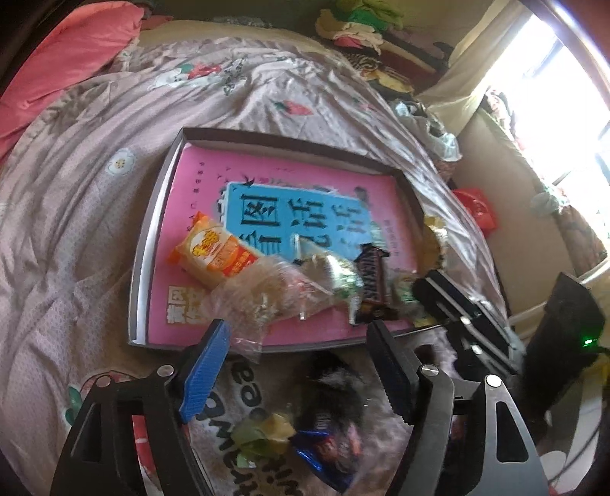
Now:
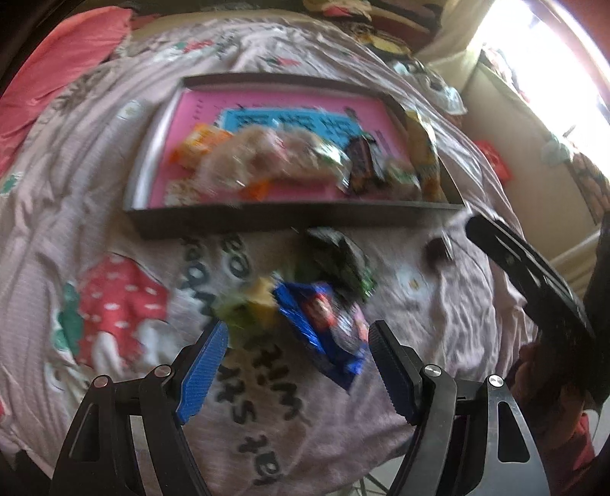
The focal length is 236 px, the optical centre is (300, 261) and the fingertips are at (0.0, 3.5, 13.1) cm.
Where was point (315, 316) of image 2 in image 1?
[323, 453]
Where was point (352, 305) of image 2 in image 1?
[349, 427]
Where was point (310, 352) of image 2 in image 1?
[317, 474]
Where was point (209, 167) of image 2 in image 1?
[221, 309]
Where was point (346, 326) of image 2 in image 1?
[345, 450]
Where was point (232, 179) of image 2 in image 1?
[245, 324]
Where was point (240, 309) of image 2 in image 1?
[258, 441]
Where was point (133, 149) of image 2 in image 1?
[124, 229]
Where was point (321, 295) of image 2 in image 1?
[329, 438]
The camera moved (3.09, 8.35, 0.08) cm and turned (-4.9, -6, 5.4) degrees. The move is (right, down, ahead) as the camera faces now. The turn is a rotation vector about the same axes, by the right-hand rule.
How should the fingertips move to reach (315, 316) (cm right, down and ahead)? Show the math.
Match in image 1: (323, 453)
Lens distortion: too large to triangulate
Depth by eye ≈ 12.3 cm
Right of the camera = (x - centre x) · depth / focal length = (315 - 300) · 12.3 / 236 = 0.8 cm
Down from the camera = (y - centre y) · depth / focal length = (316 - 261) · 12.3 / 236 = 2.9 cm
From the fingertips = (right, down, depth) - fingertips = (0.8, 2.9, 12.3) - (0.0, 3.5, 13.1) = (0.8, -0.6, -0.8) cm
Between the fingers? yes
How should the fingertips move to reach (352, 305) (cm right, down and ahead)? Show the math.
Match in image 1: (349, 427)
Lens distortion: too large to triangulate
Depth by eye ≈ 15.5 cm
Right of the camera = (x - centre x) · depth / focal length = (352 - 300) · 15.5 / 236 = 3.4 cm
Down from the camera = (y - centre y) · depth / focal length = (305 - 261) · 15.5 / 236 = 2.9 cm
From the fingertips = (right, down, depth) - fingertips = (3.4, 2.9, 15.5) - (0.0, 3.5, 13.1) = (3.4, -0.6, 2.4) cm
Between the fingers? no
